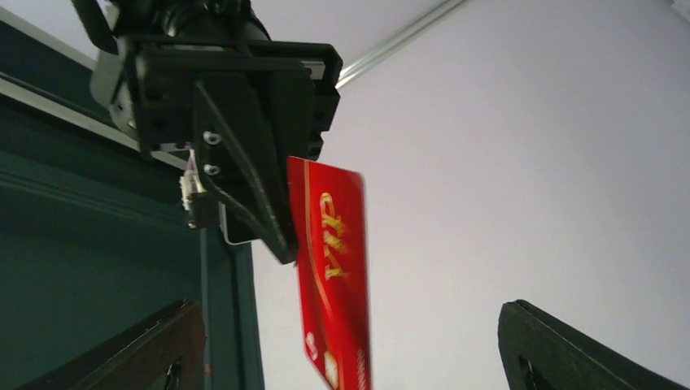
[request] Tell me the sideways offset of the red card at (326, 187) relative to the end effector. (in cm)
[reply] left: 0.8
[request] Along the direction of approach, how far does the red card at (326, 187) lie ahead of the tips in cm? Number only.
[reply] 1.8
